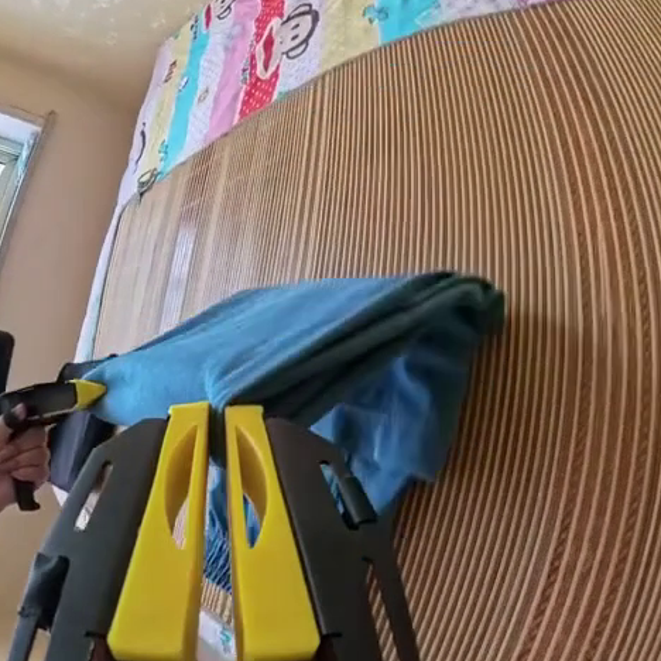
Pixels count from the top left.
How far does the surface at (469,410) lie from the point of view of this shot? 32.1cm.
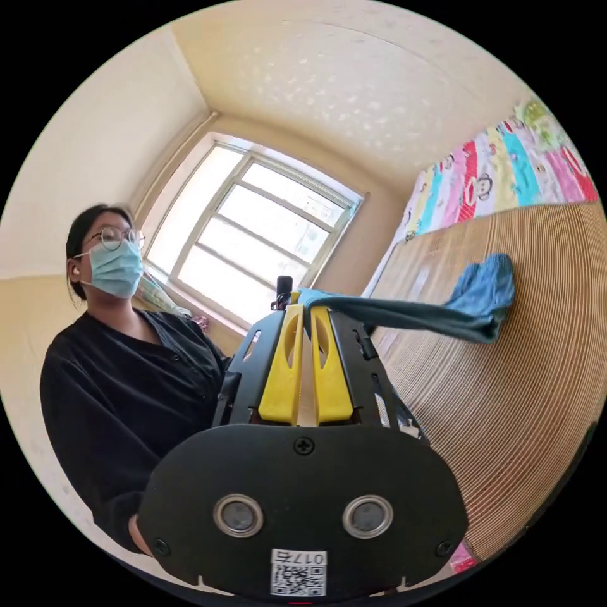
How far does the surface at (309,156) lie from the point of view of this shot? 136.8cm.
